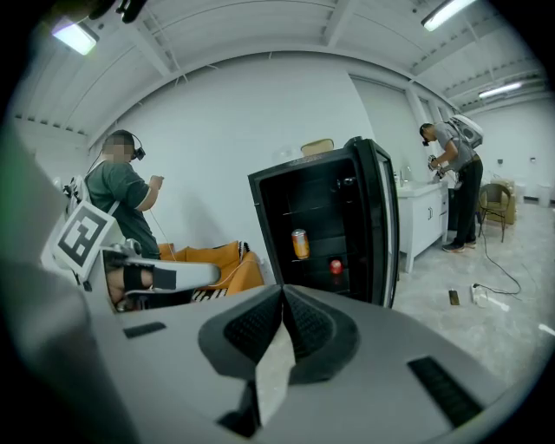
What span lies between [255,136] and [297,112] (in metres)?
0.481

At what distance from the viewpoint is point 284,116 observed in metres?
1.051

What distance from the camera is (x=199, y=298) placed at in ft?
2.742

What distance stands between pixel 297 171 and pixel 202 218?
43.49 inches

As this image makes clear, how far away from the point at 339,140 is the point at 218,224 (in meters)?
1.425

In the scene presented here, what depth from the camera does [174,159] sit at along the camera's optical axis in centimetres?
103.6

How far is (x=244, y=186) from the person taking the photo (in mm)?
1124

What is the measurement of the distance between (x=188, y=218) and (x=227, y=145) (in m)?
0.794

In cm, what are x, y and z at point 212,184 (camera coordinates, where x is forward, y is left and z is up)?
(110.3, 63.3, 33.6)

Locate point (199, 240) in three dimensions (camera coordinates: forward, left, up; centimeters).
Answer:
(117.1, 81.2, -20.0)

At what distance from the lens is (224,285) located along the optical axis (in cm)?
91.7

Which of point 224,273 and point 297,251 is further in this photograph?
point 224,273

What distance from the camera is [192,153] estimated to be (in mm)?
1047

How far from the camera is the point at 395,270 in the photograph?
575mm

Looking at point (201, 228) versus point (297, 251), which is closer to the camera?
point (297, 251)

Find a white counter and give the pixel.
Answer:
(421,217)

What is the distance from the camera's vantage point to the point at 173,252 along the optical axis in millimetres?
1125

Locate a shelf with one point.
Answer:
(319, 257)

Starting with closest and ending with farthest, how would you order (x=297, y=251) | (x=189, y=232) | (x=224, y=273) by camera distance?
(x=297, y=251) < (x=224, y=273) < (x=189, y=232)
